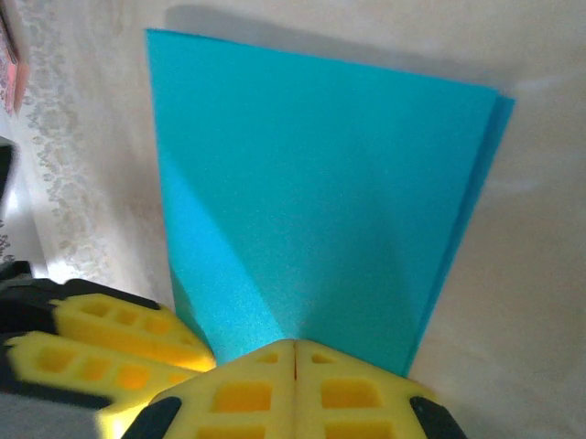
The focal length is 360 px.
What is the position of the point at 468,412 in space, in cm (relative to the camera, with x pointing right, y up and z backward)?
(3.0, -3.3, -6.2)

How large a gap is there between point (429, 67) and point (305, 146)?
0.029 m

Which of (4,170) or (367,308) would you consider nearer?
(367,308)

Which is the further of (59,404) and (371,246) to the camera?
(59,404)

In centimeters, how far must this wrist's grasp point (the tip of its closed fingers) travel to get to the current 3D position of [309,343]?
1.0

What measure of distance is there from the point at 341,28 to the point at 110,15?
0.114 metres

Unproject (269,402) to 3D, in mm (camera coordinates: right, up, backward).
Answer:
(-5, -35, -70)

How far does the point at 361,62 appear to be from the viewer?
0.060 metres

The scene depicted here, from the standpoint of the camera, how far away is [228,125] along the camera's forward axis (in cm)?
9.1

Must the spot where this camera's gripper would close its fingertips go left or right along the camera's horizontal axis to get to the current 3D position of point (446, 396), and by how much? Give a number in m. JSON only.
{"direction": "right", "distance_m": 0.027}

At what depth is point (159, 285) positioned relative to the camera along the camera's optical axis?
17.0cm

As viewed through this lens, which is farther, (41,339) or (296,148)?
(41,339)

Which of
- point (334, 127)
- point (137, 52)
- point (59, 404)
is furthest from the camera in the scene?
point (137, 52)

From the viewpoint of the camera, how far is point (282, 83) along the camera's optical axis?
7.4 cm

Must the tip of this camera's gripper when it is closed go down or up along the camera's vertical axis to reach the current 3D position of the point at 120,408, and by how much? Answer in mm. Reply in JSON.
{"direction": "down", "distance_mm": 18}

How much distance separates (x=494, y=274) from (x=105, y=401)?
107 millimetres

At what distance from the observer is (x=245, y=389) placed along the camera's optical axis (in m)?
0.071

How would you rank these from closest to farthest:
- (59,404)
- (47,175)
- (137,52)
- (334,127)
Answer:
1. (334,127)
2. (59,404)
3. (137,52)
4. (47,175)

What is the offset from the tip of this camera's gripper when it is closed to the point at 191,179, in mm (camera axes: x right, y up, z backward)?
(-32, 49, -18)

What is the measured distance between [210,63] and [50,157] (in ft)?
0.934

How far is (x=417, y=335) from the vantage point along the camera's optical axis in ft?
0.216

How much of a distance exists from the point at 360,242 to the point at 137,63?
10.7 cm

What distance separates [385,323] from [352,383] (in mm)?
14

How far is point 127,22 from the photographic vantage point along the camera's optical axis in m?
0.124

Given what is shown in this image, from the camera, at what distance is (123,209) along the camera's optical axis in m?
0.183

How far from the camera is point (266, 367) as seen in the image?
2.97 inches

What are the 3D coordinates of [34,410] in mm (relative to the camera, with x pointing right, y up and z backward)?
(-70, -50, -96)
